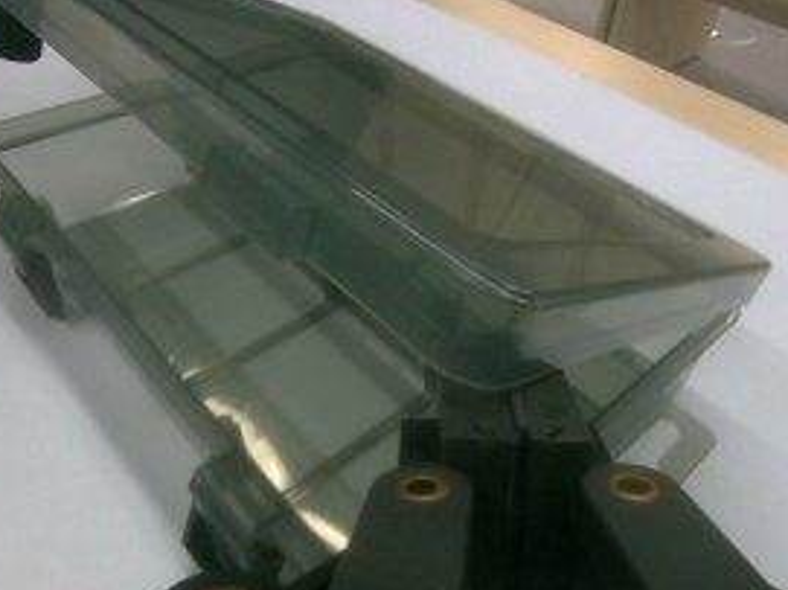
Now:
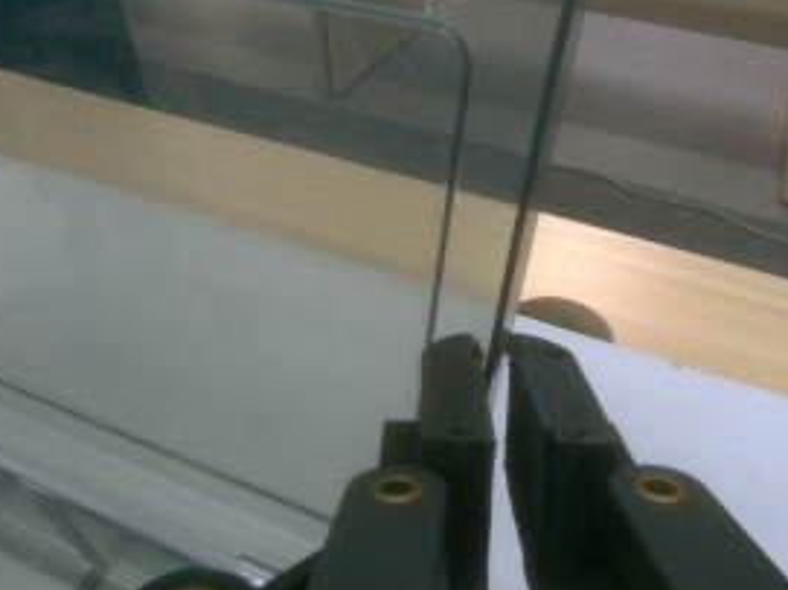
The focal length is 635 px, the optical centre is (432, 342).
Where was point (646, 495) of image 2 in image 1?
on the gripper
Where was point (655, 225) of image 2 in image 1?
out of view
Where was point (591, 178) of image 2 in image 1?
out of view
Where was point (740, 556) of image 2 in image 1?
on the gripper
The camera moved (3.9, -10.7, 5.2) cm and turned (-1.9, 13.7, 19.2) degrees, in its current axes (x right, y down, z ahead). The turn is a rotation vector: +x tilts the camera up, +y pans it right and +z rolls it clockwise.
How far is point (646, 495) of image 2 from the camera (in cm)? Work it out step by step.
In image 1: it moves with the camera, so can't triangulate
Depth ≈ 6.9 cm
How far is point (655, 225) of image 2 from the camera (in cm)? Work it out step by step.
In image 1: out of view, so can't triangulate
Depth ≈ 131.9 cm
